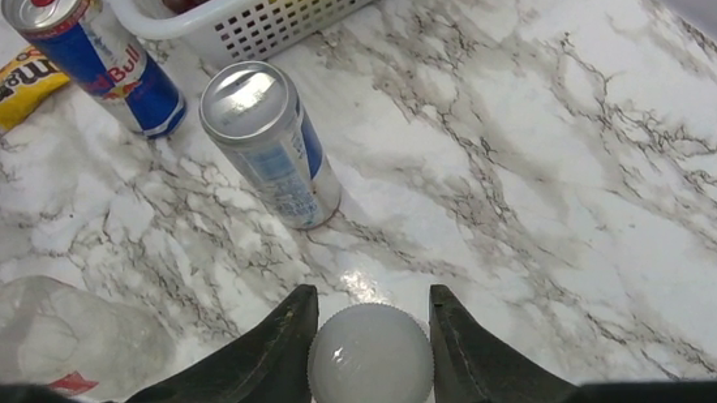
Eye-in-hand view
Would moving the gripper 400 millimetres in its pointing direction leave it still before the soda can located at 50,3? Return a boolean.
false
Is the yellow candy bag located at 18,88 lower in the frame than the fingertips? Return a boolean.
false
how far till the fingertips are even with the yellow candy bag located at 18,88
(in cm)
28.4 centimetres
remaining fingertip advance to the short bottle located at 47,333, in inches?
1.9 inches
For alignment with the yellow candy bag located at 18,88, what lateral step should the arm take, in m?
left: 0.305 metres
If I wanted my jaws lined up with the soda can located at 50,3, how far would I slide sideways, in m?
left: 0.198 metres
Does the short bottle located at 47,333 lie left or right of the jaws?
left
